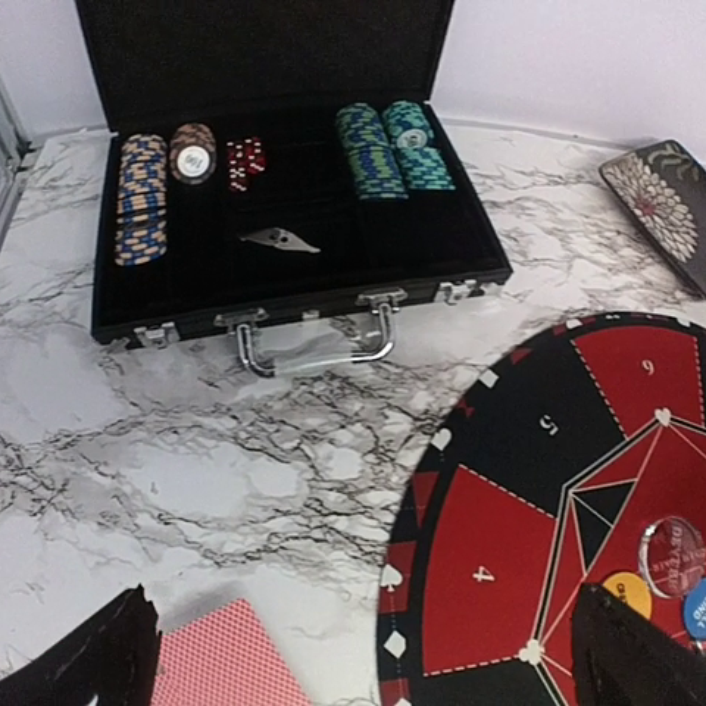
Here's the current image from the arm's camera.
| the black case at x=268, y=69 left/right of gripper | Left |
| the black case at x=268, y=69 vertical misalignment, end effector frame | Up 0.158 metres |
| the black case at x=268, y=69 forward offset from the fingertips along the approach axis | 0.365 metres |
